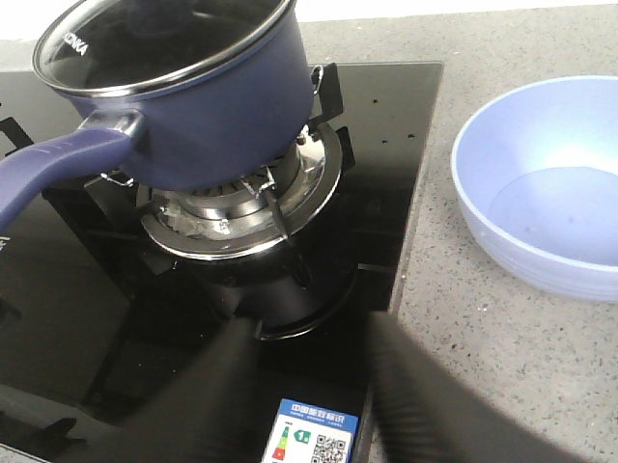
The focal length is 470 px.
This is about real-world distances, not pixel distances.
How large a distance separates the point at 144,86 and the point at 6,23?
2.172 ft

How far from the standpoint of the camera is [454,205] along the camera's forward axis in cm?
35.0

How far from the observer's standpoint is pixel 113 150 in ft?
0.815

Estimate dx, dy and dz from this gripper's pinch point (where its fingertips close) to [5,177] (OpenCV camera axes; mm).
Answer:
(-135, -51, 92)

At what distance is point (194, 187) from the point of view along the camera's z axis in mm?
313

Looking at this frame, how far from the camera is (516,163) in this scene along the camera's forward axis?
32.9 centimetres

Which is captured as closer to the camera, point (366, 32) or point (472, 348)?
point (472, 348)

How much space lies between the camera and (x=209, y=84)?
0.853ft

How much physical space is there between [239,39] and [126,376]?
0.222 m

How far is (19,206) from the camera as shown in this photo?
8.16 inches

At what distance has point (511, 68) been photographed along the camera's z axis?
0.439m

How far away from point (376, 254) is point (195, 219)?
147mm

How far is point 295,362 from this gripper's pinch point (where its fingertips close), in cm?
18.1

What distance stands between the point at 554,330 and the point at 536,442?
0.775 feet

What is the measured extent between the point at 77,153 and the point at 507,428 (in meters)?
0.225

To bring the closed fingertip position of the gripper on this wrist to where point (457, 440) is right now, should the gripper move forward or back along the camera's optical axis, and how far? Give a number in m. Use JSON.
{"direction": "back", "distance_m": 0.047}

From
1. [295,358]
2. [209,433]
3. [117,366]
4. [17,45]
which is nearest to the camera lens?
[209,433]

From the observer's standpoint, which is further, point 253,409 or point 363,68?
point 363,68

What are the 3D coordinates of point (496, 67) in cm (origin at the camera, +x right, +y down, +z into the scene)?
(17.2, -14.5, 44.6)

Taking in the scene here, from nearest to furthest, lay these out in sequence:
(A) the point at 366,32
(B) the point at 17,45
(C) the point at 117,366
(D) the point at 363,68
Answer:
(C) the point at 117,366
(D) the point at 363,68
(A) the point at 366,32
(B) the point at 17,45

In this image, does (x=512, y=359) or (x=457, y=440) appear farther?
(x=512, y=359)

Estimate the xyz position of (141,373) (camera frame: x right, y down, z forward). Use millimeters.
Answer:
(-111, 98, 307)

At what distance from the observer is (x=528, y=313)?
28.4 centimetres

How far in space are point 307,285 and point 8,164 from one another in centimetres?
18.6

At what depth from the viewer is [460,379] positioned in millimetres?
83

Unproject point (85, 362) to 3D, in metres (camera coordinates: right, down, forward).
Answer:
(-0.154, 0.095, 0.323)

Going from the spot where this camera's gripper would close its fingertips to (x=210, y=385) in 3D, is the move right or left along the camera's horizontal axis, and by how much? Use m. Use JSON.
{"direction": "left", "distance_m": 0.021}
